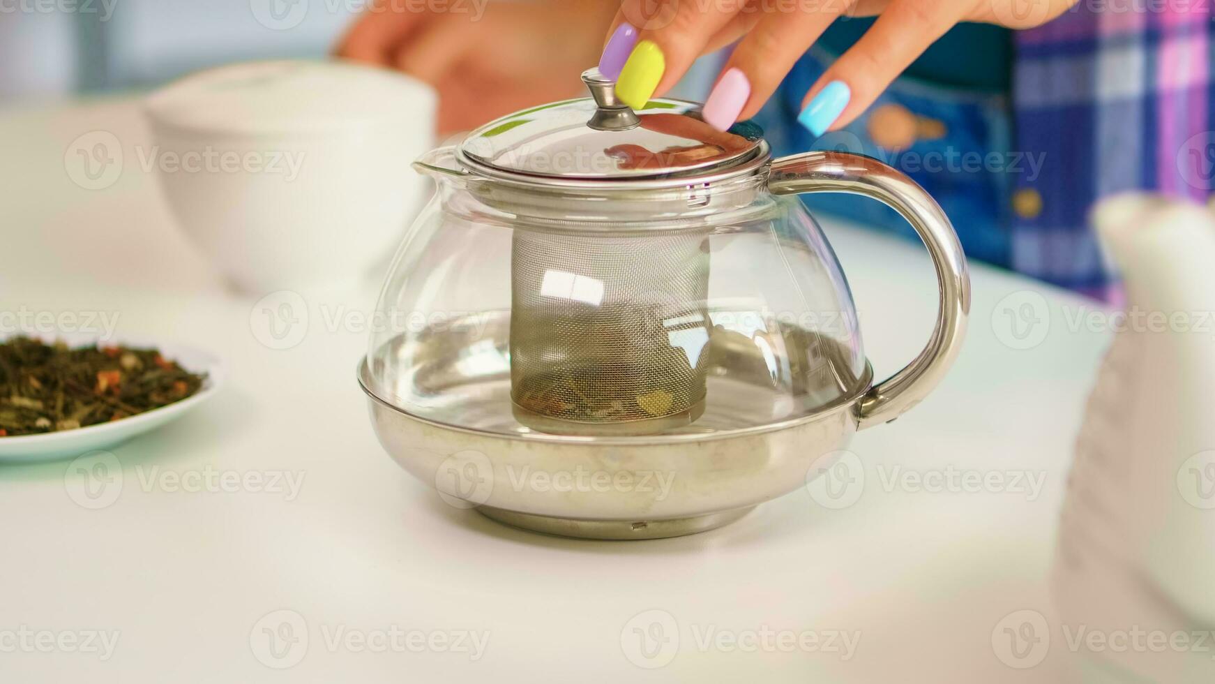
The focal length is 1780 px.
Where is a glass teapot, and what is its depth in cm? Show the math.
Location: (635, 322)
Endpoints: (368, 351), (966, 283)
Size in the image = √((966 - 368)² + (351 - 283)²) = 602 px
Physical size ≈ 18.4 cm
Distance = focal length × physical size / size in the image = 1780 × 18.4 / 602 = 54.4 cm
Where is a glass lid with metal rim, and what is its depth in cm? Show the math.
Location: (609, 140)
Endpoints: (461, 145), (762, 137)
Size in the image = √((762 - 461)² + (145 - 137)²) = 301 px
Physical size ≈ 9.2 cm
Distance = focal length × physical size / size in the image = 1780 × 9.2 / 301 = 54.4 cm
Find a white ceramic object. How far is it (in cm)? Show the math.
Location: (291, 165)
Endpoints: (141, 160), (430, 146)
Size in the image = √((430 - 141)² + (160 - 146)²) = 289 px
Physical size ≈ 12.6 cm
Distance = focal length × physical size / size in the image = 1780 × 12.6 / 289 = 77.6 cm
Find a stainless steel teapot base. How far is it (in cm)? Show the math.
Location: (610, 469)
Endpoints: (376, 433), (843, 447)
Size in the image = √((843 - 376)² + (447 - 433)²) = 467 px
Physical size ≈ 14.0 cm
Distance = focal length × physical size / size in the image = 1780 × 14.0 / 467 = 53.4 cm
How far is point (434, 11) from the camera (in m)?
1.084
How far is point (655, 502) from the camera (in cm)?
52.6
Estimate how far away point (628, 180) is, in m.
0.519
